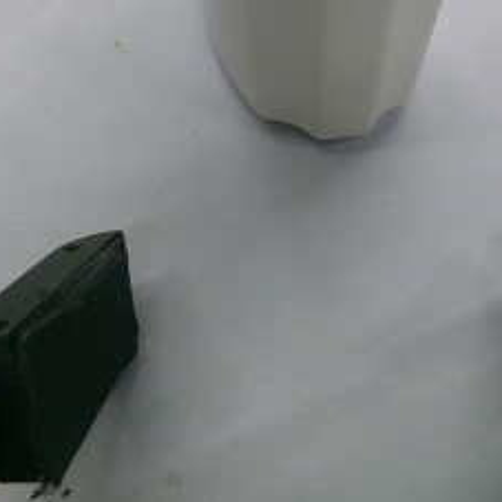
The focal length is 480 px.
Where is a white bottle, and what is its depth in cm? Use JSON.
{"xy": [321, 58], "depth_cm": 9.6}
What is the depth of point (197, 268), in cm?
10.7
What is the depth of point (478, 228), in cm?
11.3
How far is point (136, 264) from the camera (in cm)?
10.7
